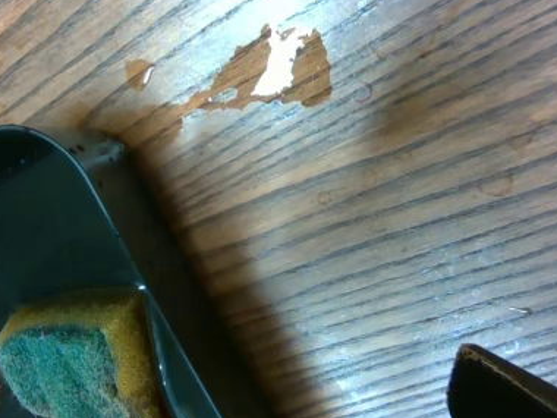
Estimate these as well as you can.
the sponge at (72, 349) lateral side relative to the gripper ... left
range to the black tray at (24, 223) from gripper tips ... 0.118 m
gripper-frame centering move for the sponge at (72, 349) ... left by 0.049 m, then down by 0.042 m
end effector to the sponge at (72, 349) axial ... 0.050 m
